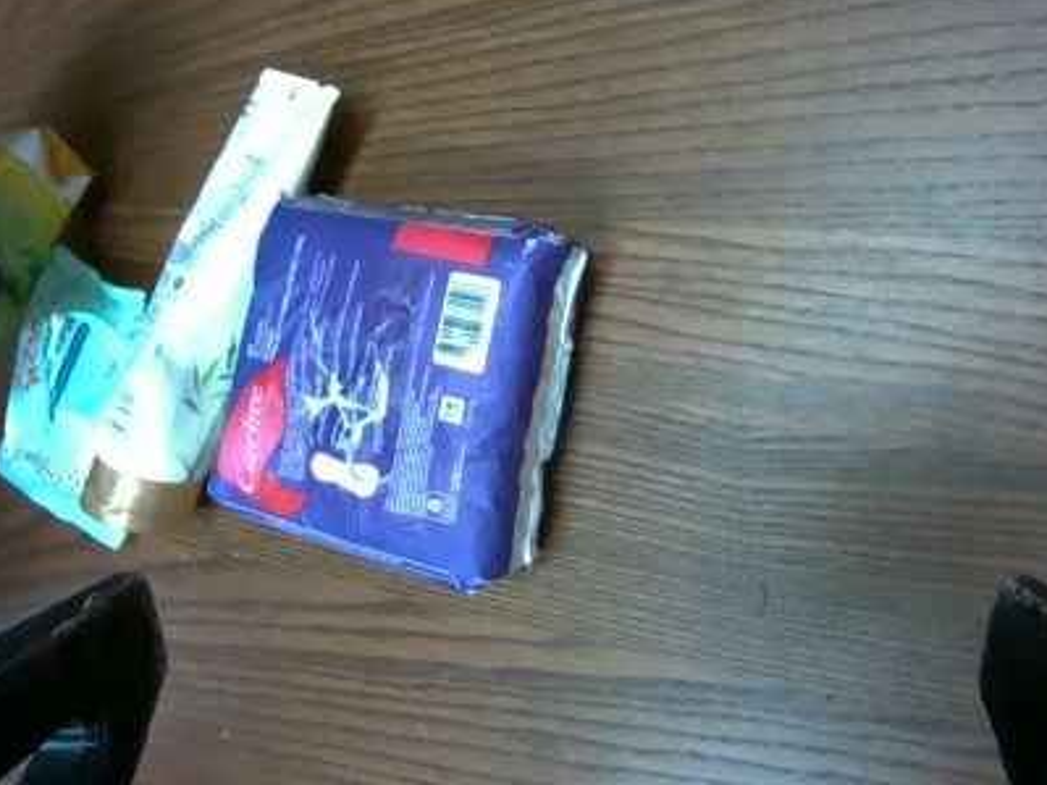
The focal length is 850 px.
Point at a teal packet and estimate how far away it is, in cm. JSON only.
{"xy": [82, 311], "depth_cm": 40.2}
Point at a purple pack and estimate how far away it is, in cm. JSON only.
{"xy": [408, 326], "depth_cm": 29.9}
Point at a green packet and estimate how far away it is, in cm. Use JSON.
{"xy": [11, 179], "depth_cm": 39.5}
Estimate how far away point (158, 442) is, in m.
0.365
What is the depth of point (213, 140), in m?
0.417
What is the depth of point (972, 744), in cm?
28.0
